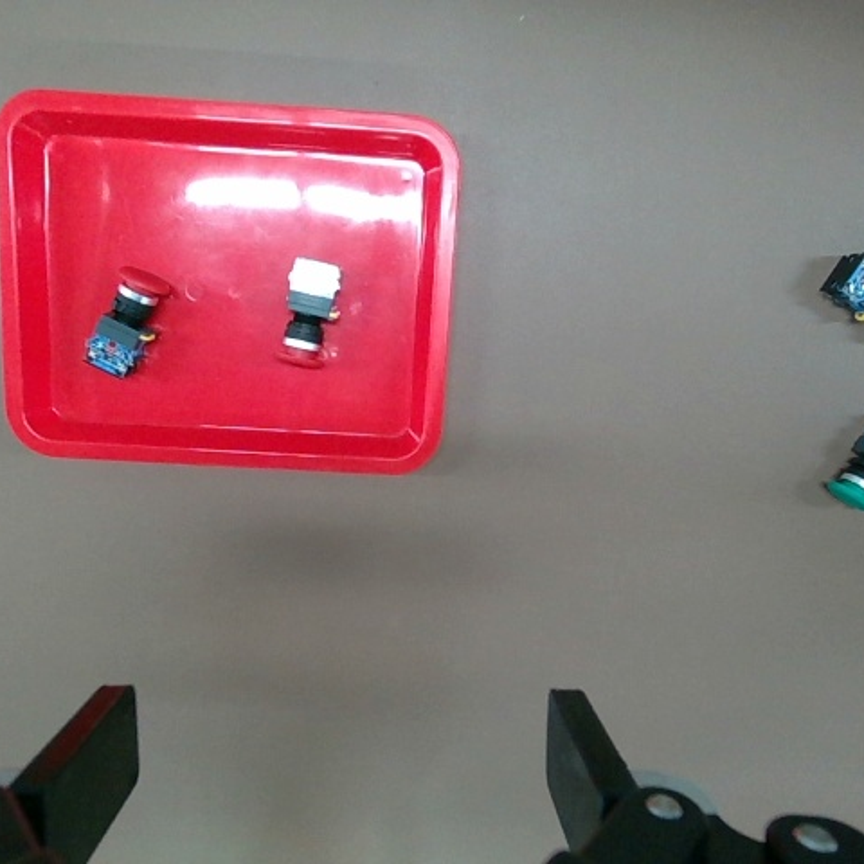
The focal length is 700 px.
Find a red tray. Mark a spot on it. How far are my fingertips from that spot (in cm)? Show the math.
Where the fingertips would meet: pixel (345, 703), depth ~ 16.4 cm
Red tray: pixel (224, 386), depth ~ 55.6 cm
Forward = object depth - fingertip depth = 55.6 - 16.4 = 39.2 cm
Right of the fingertips ~ -12.1 cm
Down from the fingertips ~ -10.5 cm
Total distance = sqrt(forward**2 + right**2 + down**2) = sqrt(39.2**2 + (-12.1)**2 + (-10.5)**2) = 42.3 cm
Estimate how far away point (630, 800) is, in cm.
10.8
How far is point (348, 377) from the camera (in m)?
0.558
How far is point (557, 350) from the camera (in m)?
0.559
